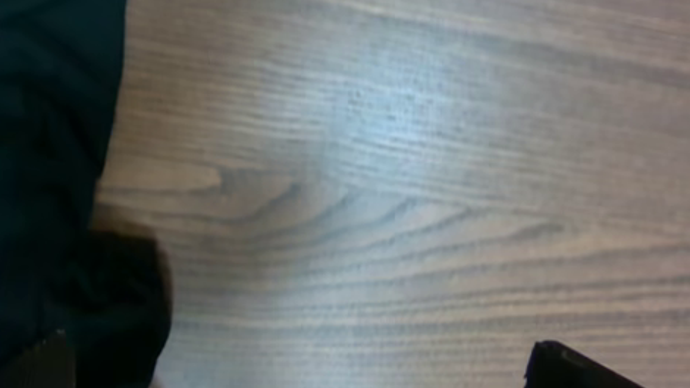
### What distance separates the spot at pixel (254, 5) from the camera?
22.8 centimetres.

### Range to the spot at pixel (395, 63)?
24.4 centimetres.

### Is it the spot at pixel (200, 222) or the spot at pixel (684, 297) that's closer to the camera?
The spot at pixel (200, 222).

